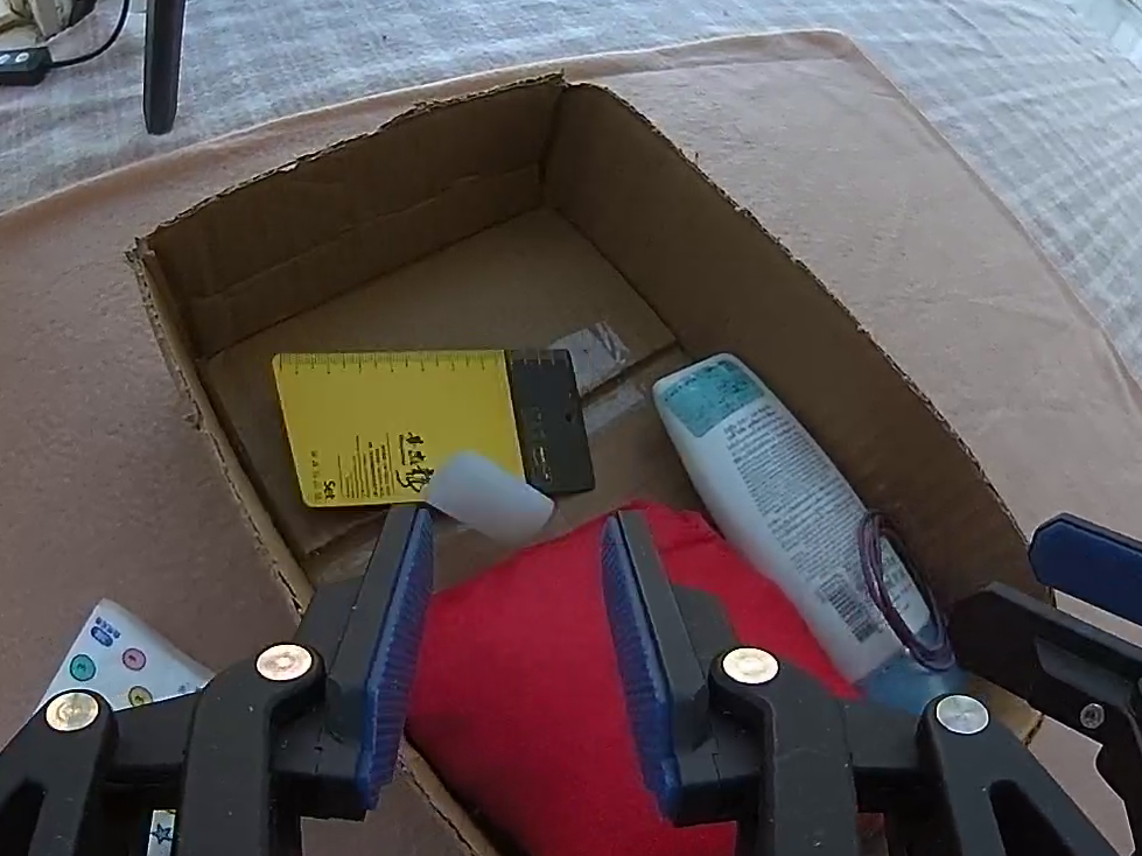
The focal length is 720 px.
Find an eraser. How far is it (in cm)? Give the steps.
Position in the image: (470, 486)
Edges: (438, 469), (541, 529)
Apparent span = √((541 - 438)² + (529 - 469)²) = 119 px
Physical span ≈ 3.3 cm
Distance = focal length · physical span / apparent span = 720 · 3.3 / 119 = 20.0 cm
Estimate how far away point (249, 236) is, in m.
0.21
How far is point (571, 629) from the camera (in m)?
0.16
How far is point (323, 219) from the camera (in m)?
0.23
